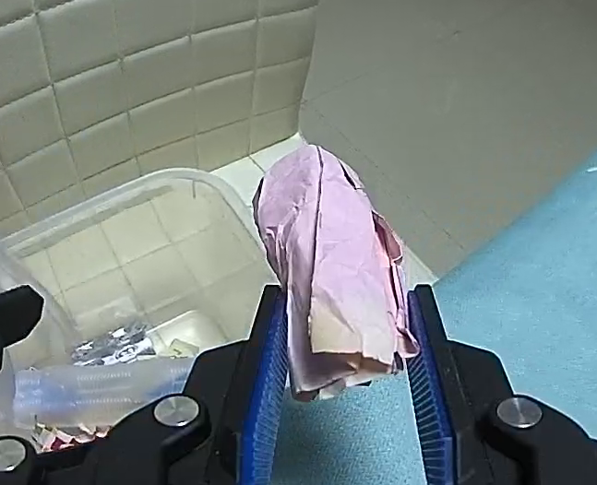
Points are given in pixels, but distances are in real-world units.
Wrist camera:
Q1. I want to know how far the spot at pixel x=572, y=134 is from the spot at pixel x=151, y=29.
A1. approximately 126 cm

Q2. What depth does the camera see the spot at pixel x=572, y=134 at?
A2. approximately 136 cm

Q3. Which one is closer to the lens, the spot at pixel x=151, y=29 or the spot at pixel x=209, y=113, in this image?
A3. the spot at pixel x=151, y=29

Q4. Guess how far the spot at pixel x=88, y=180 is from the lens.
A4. approximately 52 cm

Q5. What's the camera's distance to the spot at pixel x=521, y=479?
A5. approximately 7 cm

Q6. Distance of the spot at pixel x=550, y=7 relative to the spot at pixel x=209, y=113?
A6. approximately 162 cm

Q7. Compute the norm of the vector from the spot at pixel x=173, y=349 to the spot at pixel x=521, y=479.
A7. approximately 46 cm

